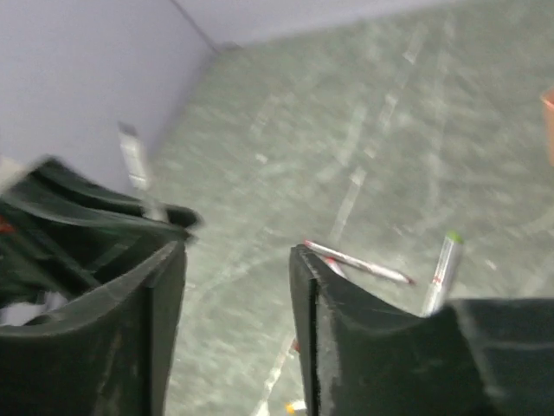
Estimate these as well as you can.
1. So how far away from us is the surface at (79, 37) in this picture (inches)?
approx. 26.6 inches
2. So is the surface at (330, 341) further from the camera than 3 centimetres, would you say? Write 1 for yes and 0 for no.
1
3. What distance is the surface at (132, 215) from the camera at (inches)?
approx. 10.1 inches
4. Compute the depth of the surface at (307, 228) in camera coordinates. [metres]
approx. 0.474 metres
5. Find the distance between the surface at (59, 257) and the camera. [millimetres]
approx. 244 millimetres
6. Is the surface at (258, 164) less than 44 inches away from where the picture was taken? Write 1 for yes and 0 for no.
1
